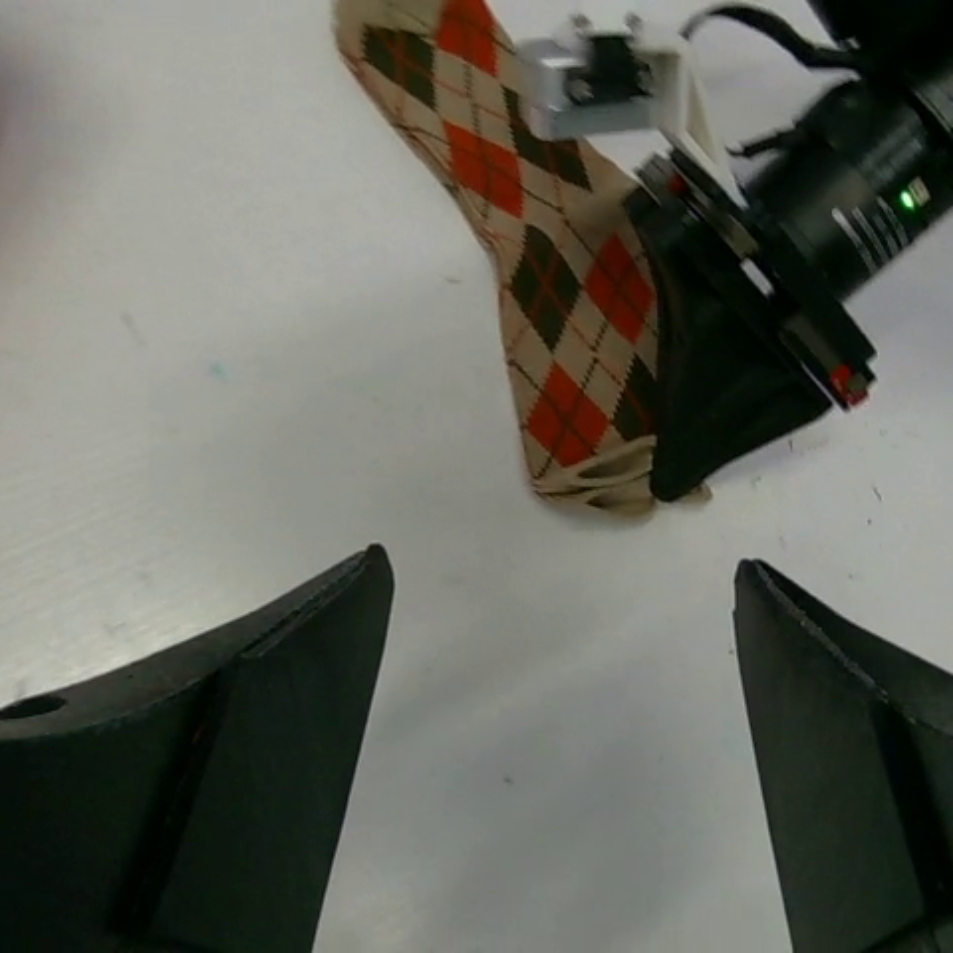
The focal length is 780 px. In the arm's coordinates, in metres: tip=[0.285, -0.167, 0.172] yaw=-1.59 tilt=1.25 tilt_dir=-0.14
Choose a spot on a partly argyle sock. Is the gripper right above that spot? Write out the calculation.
Partly argyle sock: at (437, 64)
Going straight down, the gripper lands at: (437, 665)
Offset right in the picture ≈ -0.025 m
Offset up in the picture ≈ 0.268 m
Picture right, in the arm's axes = (cos(yaw), sin(yaw)) = (cos(-1.59), sin(-1.59)) = (-0.019, -1.000)
Picture up, in the arm's axes = (-sin(yaw), cos(yaw)) = (1.000, -0.019)
Move = offset right × picture right + offset up × picture up = -0.025 × (-0.019, -1.000) + 0.268 × (1.000, -0.019) = (0.268, 0.020) m
Target = tip + move = (0.285, -0.167) + (0.268, 0.020) = (0.553, -0.147) m
Length of the move = √(0.268² + 0.020²) = 0.269 m
Lined up (within 0.02 m)? 0.269 ≥ 0.02, so no
